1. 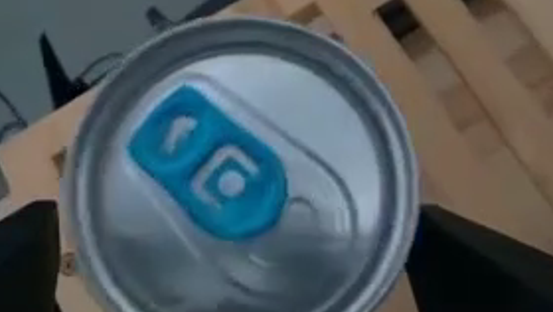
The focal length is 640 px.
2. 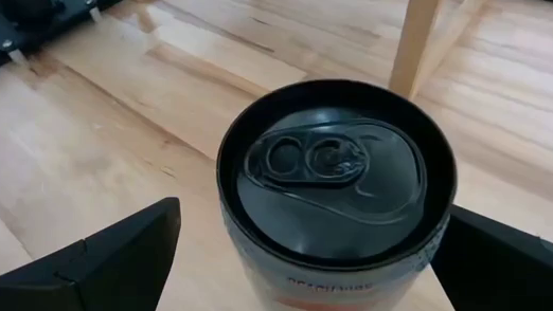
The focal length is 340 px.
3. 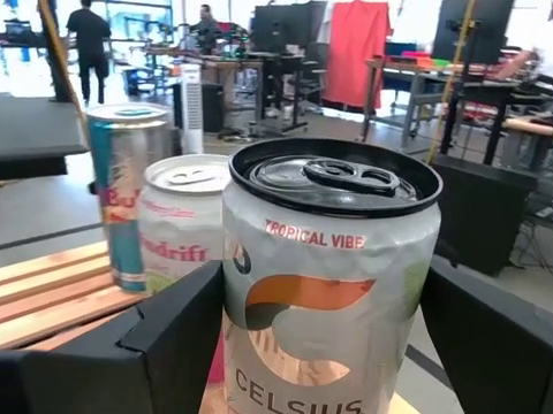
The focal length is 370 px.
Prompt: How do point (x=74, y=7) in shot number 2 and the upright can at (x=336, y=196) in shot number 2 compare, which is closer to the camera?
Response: The upright can at (x=336, y=196) in shot number 2.

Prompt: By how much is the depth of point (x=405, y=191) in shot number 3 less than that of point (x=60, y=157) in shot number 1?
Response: 5.6 inches.

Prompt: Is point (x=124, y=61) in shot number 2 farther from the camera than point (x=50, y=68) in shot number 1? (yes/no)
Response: No.

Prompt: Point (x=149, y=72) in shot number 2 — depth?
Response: About 14.3 inches.

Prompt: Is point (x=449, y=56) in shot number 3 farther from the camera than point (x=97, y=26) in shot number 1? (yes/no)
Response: Yes.

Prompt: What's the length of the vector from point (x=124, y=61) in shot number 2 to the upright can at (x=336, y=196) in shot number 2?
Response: About 14.3 inches.

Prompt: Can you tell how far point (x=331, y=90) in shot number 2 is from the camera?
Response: About 4.0 inches.

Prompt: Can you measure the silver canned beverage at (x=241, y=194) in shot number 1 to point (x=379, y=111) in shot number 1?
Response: About 0.9 inches.

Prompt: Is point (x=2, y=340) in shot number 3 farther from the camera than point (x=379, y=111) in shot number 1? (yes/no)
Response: Yes.

